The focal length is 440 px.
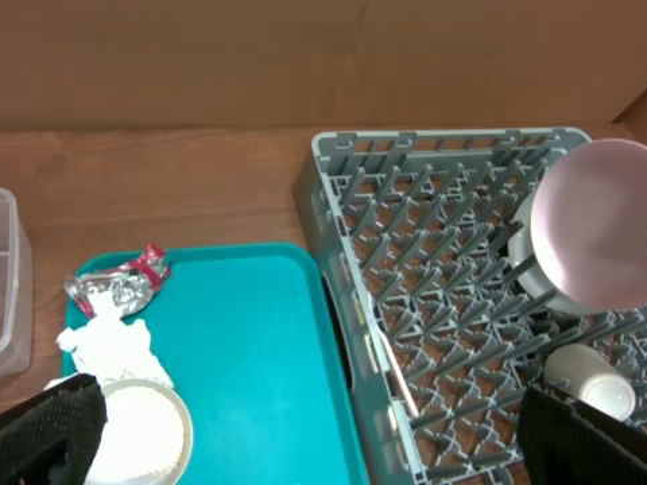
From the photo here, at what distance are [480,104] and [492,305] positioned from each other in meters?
0.384

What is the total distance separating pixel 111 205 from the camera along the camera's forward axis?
579 millimetres

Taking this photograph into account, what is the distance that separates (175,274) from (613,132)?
92.7 cm

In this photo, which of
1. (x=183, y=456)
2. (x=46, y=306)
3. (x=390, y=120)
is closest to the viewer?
(x=183, y=456)

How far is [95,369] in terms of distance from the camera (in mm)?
441

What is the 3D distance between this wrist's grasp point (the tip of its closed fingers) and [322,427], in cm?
43.5

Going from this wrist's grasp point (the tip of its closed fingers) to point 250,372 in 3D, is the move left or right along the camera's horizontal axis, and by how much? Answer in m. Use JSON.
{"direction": "left", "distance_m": 0.082}

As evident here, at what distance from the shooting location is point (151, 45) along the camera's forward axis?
0.552 metres

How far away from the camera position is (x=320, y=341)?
21.47 inches

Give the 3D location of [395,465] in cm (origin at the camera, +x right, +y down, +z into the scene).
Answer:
(7.0, 21.8, 42.8)

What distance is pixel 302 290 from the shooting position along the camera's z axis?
57.7cm

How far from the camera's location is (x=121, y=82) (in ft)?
1.927

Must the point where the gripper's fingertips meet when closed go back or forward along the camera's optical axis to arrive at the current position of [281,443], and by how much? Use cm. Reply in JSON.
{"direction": "forward", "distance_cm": 37.9}

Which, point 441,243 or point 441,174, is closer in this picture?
point 441,243

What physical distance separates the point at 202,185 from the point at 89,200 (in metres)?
0.151

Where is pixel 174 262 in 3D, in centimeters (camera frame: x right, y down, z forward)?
(-19.0, 2.5, 55.2)

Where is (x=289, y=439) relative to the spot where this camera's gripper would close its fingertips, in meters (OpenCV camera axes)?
(-0.035, 0.183, 0.383)

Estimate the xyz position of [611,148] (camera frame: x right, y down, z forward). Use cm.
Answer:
(34.6, -11.3, 53.2)

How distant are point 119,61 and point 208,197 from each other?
0.683 feet

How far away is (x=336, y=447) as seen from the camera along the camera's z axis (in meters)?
0.486

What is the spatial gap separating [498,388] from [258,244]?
14.20 inches

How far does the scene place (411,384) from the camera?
0.534 m

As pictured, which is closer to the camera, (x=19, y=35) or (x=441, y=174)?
(x=19, y=35)

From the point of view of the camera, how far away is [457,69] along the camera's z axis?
712 millimetres

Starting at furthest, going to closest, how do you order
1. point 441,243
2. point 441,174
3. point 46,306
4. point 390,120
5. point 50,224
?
point 390,120 > point 441,174 > point 441,243 > point 50,224 > point 46,306

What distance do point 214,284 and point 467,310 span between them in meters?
0.344

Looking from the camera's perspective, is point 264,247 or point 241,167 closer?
point 264,247
